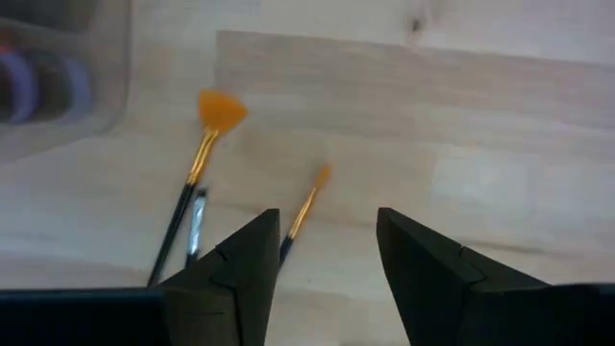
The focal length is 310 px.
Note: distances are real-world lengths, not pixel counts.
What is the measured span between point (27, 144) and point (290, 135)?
145mm

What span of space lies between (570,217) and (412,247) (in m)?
0.134

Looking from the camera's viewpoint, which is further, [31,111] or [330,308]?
[330,308]

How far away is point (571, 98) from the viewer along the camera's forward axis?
146 millimetres

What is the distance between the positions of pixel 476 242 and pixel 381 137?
0.250ft

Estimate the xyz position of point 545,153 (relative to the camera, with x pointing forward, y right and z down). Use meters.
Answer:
(0.152, 0.119, -0.008)

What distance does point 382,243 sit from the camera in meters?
0.101

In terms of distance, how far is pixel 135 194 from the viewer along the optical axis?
0.563 ft

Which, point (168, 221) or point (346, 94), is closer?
point (346, 94)

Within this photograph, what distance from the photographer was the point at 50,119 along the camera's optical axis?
0.148 meters

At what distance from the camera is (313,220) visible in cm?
16.8

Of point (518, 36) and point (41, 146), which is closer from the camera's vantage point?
point (518, 36)

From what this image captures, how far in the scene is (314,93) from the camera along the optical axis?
153mm

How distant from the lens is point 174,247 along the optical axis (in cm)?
17.6

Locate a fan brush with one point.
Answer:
(219, 111)

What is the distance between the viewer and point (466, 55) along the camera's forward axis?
0.474ft

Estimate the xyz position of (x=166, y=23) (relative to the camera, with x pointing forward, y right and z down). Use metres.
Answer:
(0.150, -0.067, -0.071)

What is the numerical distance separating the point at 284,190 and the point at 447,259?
10.6cm
